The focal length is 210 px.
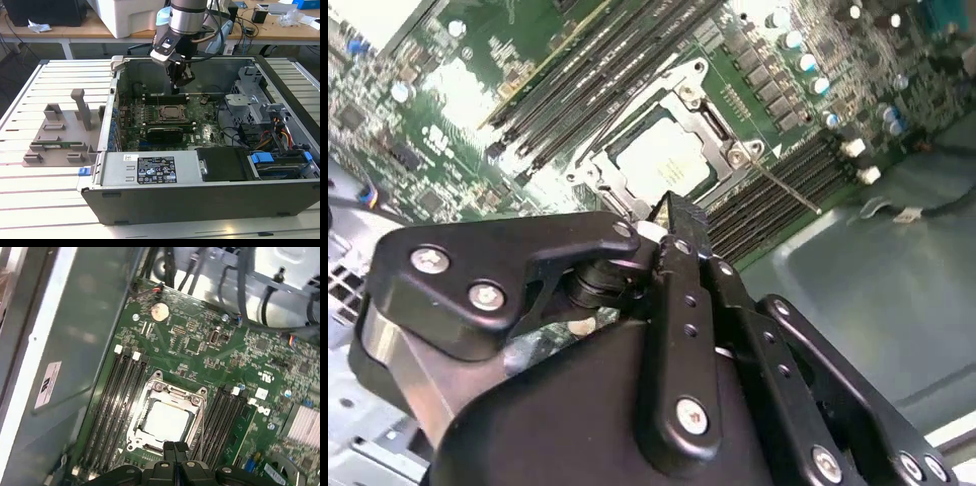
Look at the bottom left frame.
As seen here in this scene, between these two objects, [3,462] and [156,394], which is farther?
[156,394]

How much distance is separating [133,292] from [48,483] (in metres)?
0.214

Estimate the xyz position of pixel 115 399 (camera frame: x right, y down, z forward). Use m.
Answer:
(-0.053, 0.038, 0.243)

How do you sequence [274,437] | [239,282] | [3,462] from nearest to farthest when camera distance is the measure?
[3,462] → [239,282] → [274,437]

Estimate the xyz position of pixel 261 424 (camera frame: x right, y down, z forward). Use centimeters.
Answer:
(12.3, 7.1, 24.8)

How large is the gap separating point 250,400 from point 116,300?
0.176 metres

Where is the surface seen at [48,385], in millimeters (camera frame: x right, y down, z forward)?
(-71, 12, 132)

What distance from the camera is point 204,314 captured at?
0.239 meters

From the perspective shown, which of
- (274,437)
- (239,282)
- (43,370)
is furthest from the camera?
(274,437)

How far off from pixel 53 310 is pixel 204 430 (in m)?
0.211

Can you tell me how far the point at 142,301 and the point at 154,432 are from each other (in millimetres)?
153

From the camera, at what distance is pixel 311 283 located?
239 mm

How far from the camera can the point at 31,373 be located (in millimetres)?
92

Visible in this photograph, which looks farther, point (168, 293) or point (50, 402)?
point (168, 293)

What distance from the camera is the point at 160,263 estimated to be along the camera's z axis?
0.250 m

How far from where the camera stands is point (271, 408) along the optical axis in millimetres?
246

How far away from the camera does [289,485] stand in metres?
0.184

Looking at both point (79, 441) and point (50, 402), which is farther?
point (79, 441)

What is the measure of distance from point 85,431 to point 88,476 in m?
0.052

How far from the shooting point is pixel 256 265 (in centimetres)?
15.4

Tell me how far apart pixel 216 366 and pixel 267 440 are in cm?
11.3

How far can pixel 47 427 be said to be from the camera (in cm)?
15.4

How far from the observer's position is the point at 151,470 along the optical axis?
0.111 m
